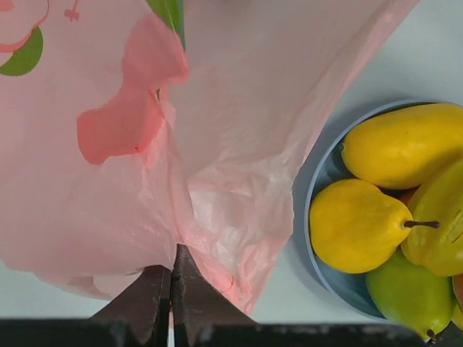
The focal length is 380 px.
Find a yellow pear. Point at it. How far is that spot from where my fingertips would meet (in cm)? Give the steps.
Where the fingertips would meet: pixel (171, 254), depth ≈ 14.9 cm
Yellow pear: pixel (354, 225), depth ≈ 28.8 cm
Ahead = object depth - fingertip depth = 28.8 - 14.9 = 13.9 cm
Right of the fingertips ≈ 13.7 cm
Down from the fingertips ≈ -0.5 cm
Distance = sqrt(ahead^2 + right^2 + down^2) = sqrt(13.9^2 + 13.7^2 + (-0.5)^2) = 19.5 cm
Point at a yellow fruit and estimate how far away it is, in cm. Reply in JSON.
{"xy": [413, 142], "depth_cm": 29.2}
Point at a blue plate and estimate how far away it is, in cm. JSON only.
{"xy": [334, 172], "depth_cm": 34.0}
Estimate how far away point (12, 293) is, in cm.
34.3
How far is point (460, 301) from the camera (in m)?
0.279
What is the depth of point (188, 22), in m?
0.317
